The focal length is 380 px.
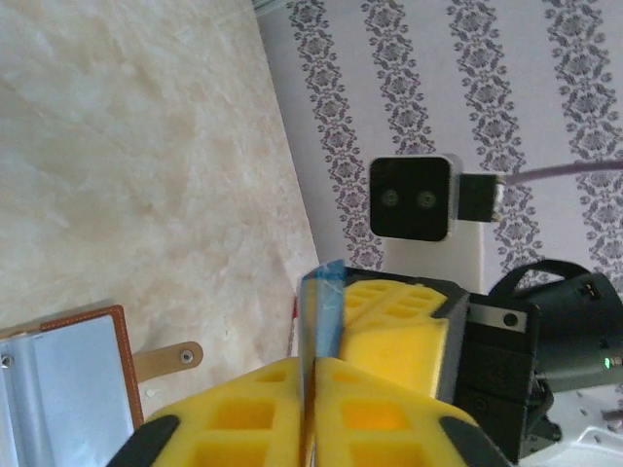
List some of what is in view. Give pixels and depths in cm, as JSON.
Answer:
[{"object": "credit card", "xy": [327, 311], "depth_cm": 10.2}]

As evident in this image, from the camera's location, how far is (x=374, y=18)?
0.672 metres

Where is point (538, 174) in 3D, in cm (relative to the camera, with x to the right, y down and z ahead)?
(38.5, -10.2, 62.4)

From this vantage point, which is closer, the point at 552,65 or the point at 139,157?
the point at 139,157

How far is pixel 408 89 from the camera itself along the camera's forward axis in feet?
2.205

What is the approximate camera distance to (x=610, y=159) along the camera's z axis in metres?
0.588

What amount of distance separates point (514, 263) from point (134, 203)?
611 mm

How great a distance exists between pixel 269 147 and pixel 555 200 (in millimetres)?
474

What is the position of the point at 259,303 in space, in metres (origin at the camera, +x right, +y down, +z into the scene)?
(-0.057, 0.083, 0.480)

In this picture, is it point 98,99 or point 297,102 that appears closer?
point 98,99

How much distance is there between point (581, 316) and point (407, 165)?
0.131m

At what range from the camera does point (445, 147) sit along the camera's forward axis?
2.186 feet

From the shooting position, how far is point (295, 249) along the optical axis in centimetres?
61.6

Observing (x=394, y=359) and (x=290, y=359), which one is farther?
(x=394, y=359)

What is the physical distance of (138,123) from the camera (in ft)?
1.141

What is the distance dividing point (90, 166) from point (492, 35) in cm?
63.2

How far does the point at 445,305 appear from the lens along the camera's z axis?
0.463ft

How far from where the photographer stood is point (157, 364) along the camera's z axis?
297mm
